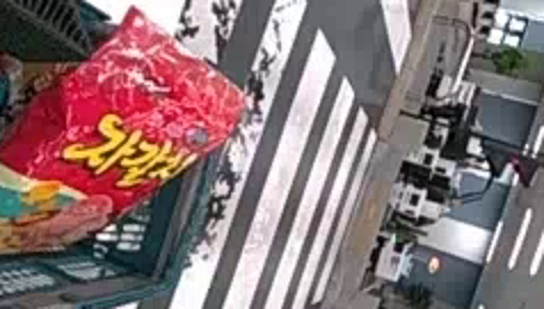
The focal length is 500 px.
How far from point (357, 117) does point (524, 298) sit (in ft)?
15.990

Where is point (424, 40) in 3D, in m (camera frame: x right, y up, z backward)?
(1.983, 1.485, -6.604)

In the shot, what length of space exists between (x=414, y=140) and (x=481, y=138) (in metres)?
0.858

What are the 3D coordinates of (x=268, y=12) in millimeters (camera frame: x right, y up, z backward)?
(-18, 711, -2566)

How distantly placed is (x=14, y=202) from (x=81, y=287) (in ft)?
0.357

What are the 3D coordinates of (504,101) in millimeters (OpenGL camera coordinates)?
(6838, 1537, -14746)

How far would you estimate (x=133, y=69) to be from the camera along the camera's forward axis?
0.306 meters

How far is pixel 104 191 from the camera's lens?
0.372m

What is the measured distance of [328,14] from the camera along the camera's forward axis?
340.3 cm

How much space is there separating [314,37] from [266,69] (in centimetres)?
68.6

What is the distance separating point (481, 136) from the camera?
6094 mm

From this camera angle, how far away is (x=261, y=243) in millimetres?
3528

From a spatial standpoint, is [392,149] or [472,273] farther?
[472,273]

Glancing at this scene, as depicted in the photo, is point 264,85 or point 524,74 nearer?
point 264,85

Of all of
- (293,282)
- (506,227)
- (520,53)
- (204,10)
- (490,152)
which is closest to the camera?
(204,10)

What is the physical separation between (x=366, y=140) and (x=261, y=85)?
11.135 ft

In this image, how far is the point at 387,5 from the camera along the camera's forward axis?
15.952ft

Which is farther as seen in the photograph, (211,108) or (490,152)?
(490,152)

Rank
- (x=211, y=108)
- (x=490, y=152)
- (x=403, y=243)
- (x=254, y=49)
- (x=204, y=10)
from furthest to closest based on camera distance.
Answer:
(x=403, y=243) > (x=490, y=152) > (x=254, y=49) > (x=204, y=10) > (x=211, y=108)

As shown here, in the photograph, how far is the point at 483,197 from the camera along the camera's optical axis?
14.649 m

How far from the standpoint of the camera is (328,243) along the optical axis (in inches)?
219.95

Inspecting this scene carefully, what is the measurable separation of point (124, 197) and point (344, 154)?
4.740m

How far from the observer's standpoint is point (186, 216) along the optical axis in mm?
456
